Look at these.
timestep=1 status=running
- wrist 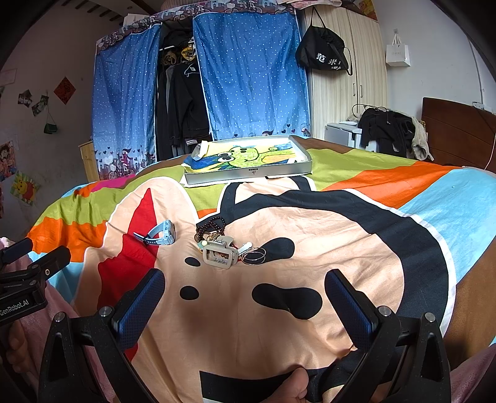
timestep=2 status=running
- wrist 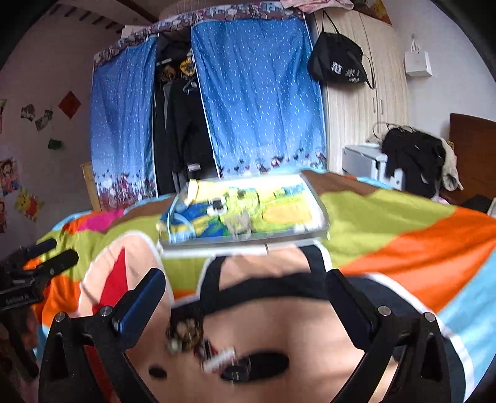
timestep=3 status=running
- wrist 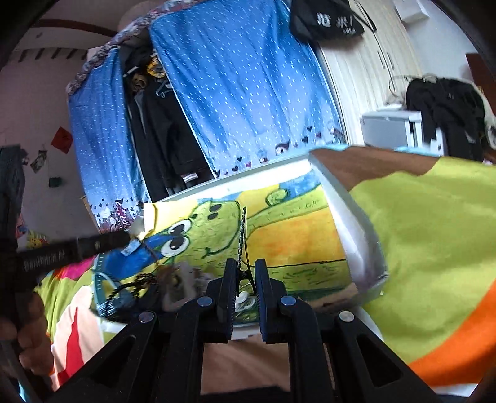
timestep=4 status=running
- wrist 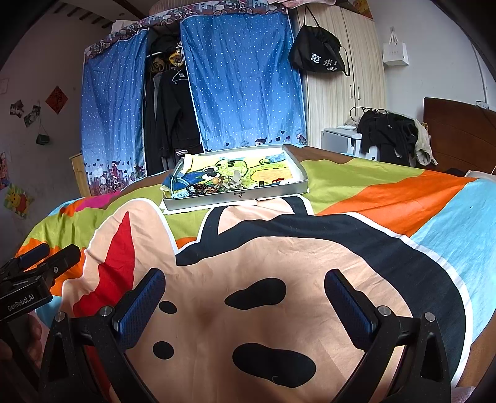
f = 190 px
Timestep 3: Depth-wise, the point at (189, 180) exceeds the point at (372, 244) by 928 mm.
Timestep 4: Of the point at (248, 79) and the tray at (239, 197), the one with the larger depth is the point at (248, 79).
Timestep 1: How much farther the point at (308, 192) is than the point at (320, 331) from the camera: 245 mm.
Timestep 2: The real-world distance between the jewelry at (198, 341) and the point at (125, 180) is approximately 1255 mm.
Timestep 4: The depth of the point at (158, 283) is 96 mm.
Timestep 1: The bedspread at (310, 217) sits 393 mm from the camera.
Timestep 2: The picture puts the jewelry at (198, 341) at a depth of 262 mm.
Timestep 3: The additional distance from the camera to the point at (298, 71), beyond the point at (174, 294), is 438 mm.
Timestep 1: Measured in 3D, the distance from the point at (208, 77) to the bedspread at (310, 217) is 1097 mm.
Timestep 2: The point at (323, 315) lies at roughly 248 mm from the camera.
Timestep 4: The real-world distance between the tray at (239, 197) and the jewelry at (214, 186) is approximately 85 mm.
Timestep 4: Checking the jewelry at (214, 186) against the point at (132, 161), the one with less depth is the jewelry at (214, 186).
